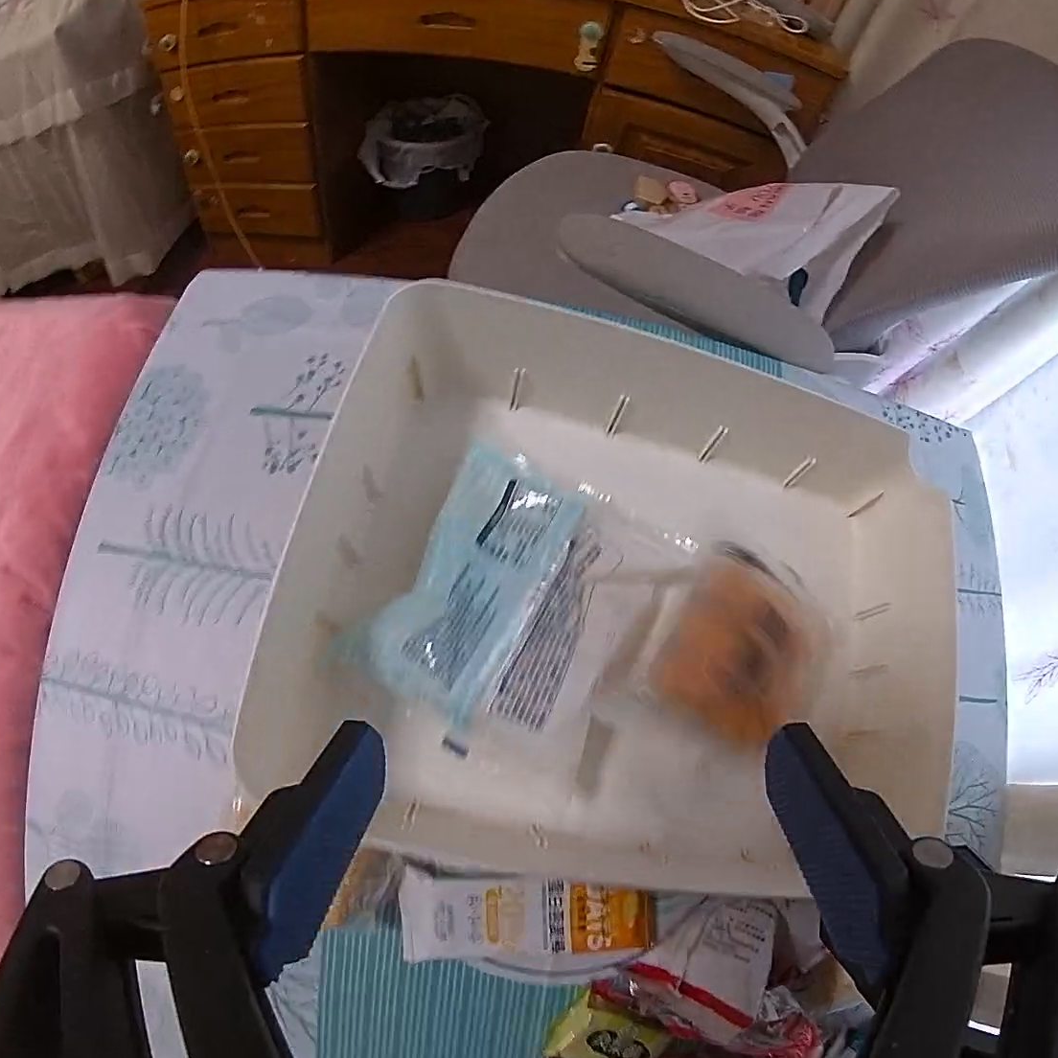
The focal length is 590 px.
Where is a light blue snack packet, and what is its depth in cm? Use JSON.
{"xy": [441, 647], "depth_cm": 25.8}
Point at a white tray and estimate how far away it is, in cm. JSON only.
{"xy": [457, 366], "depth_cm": 31.5}
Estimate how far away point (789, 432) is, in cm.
31.6
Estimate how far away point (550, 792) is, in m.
0.286
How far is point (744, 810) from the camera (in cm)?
30.0
